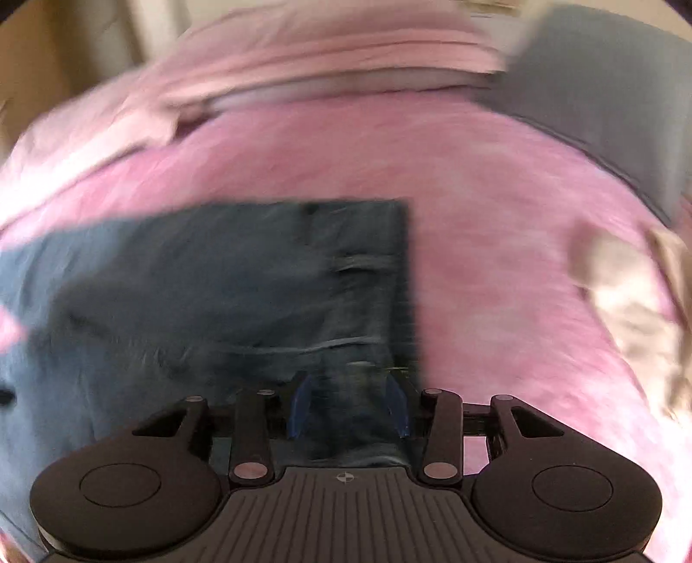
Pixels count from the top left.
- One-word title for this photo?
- Laundry
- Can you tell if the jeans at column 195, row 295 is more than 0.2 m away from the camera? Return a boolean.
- true
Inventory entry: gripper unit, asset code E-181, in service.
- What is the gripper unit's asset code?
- The gripper unit's asset code is E-181.
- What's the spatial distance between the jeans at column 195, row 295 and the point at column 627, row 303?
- roughly 0.367 m
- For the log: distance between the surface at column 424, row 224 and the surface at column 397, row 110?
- My estimate is 0.313 m.
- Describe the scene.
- A dark blue-grey garment lies on a mottled pink surface, with a black two-fingered gripper in the foreground. Pink and grey fabric or cushions sit towards the back, and a beige item lies at the right. Much of the view is blurry.
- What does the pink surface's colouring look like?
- It is mottled, with lighter and darker pink patches.
